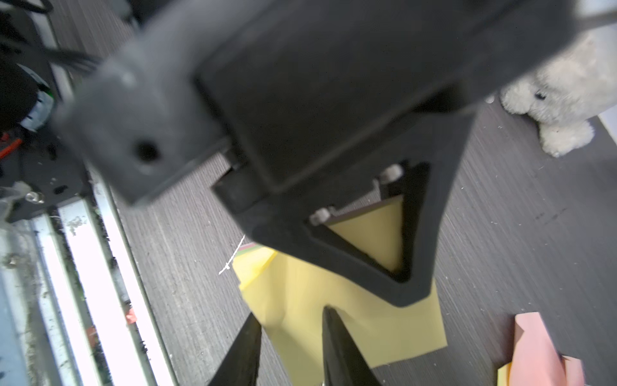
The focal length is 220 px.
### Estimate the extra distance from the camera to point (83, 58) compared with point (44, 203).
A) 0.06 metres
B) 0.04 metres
B

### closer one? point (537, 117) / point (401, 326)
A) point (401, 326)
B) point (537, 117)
A

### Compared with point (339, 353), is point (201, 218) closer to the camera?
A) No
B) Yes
A

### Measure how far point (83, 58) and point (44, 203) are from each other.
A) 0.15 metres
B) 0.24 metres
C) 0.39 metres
A

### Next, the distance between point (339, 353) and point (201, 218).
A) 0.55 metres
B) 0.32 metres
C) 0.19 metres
C

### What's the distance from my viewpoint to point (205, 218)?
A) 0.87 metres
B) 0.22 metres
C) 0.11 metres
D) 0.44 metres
B

